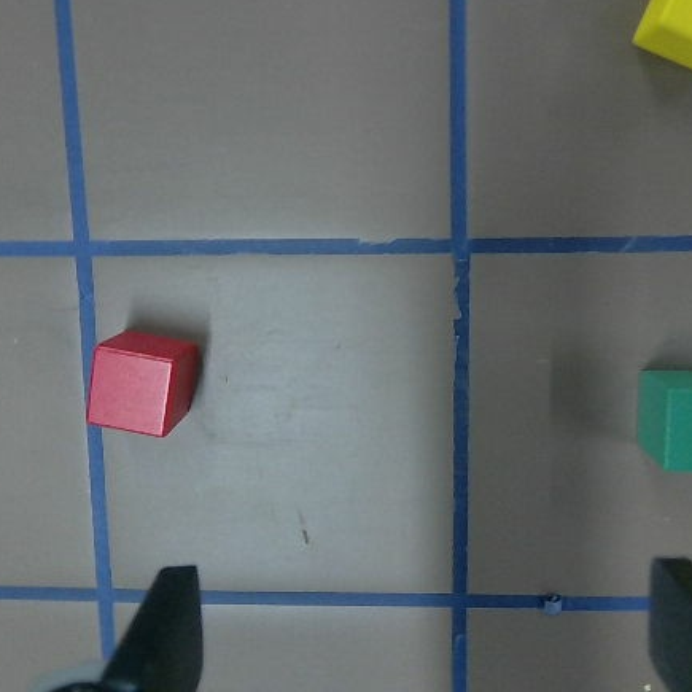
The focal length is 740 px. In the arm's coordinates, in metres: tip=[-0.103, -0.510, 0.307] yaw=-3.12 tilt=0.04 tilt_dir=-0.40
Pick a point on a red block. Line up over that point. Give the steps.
Red block: pixel (143, 380)
Spot straight below the gripper: (401, 354)
Offset right in the image ~ -0.150 m
Offset up in the image ~ -0.005 m
Image right, in the arm's axes = (cos(yaw), sin(yaw)) = (cos(-3.12), sin(-3.12)) = (-1.000, -0.022)
Image up, in the arm's axes = (-sin(yaw), cos(yaw)) = (0.022, -1.000)
Move = offset right * image right + offset up * image up = -0.150 * (-1.000, -0.022) + (-0.005) * (0.022, -1.000) = (0.150, 0.008) m
Goal = tip + move = (-0.103, -0.510) + (0.150, 0.008) = (0.047, -0.502) m
Length of the move = sqrt(0.150**2 + 0.008**2) = 0.150 m
Lined up to begin with (within 0.02 m)? 0.150 >= 0.02, so no
